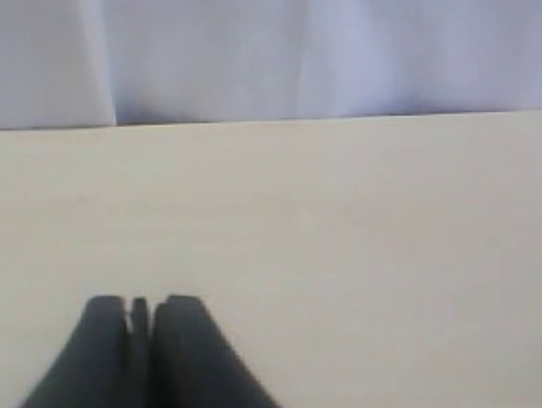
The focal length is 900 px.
Depth check: which is nearer the camera, point [30, 342] or point [151, 188]?
point [30, 342]

Find the distance between point [30, 342] and point [405, 57].
39.0 cm

Which is closest to the camera between point [230, 368] and point [500, 390]?
point [230, 368]

Compare the depth of point [405, 57] and point [83, 385]. Which is farther?
point [405, 57]

What's the straight distance from point [230, 368] over to point [151, 188]?
51.6 cm

Please tell me the depth of point [309, 30] as seen from the camera.
68.7 cm

